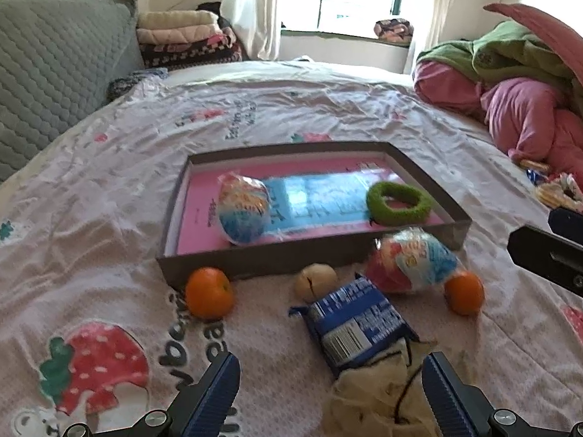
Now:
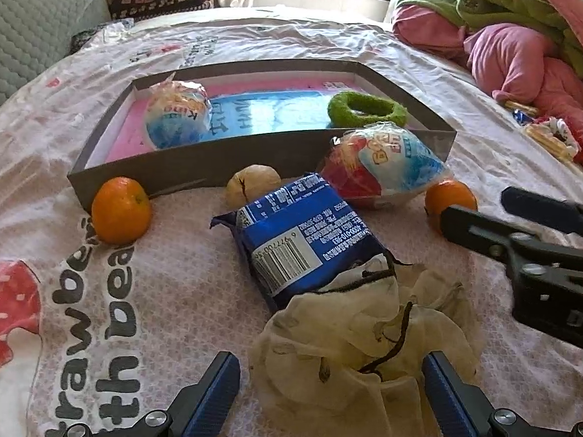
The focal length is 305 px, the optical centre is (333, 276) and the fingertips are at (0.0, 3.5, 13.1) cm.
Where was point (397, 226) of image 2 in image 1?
[423, 309]
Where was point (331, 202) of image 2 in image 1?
[377, 300]
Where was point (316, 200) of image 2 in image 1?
[366, 298]
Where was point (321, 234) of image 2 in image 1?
[370, 323]
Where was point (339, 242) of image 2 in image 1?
[382, 329]
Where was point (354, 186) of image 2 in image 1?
[391, 282]
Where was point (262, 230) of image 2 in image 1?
[330, 321]
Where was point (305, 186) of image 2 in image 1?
[358, 288]
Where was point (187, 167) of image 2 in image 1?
[259, 260]
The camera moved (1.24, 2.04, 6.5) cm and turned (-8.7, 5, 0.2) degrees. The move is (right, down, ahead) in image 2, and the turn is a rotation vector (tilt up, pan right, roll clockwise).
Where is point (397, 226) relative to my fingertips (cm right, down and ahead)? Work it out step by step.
Match in image 1: (423, 309)
Lens distortion: too large to triangulate
Depth ≈ 18.2 cm
Right of the camera = (x - centre x) × depth / focal length = (397 - 333) × 18.2 / 305 = 3.8 cm
Down from the camera = (y - centre y) × depth / focal length = (226 - 276) × 18.2 / 305 = -3.0 cm
Offset = (right, down, depth) - fingertips = (3.8, -3.0, 18.2) - (0.0, 3.5, 13.1) = (3.8, -6.5, 5.1) cm
Between the fingers? no
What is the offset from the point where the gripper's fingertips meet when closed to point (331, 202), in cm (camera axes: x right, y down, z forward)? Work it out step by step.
Match in image 1: (377, 300)
Lens distortion: small
Corrected for the turn = (377, 300) rotated by (8.7, -5, -0.2) degrees = (350, 253)
Disparity in y = 253 - 202 = 51 px
Pixels from centre = 253 - 276 = -23 px
Depth = (focal length × move down - pixels from centre × move ahead) / disparity = (305 × 2.04 - (-23) × 6.5) / 51 = (622.2 - (-149.5)) / 51 = 771.7 / 51 = 15.1 cm
Right of the camera = (x - centre x) × depth / focal length = (331 - 333) × 15.1 / 305 = -0.1 cm
Down from the camera = (y - centre y) × depth / focal length = (202 - 276) × 15.1 / 305 = -3.7 cm
Offset = (right, down, depth) - fingertips = (-0.1, -3.7, 15.1) - (0.0, 3.5, 13.1) = (-0.1, -7.2, 2.0) cm
Between the fingers? no
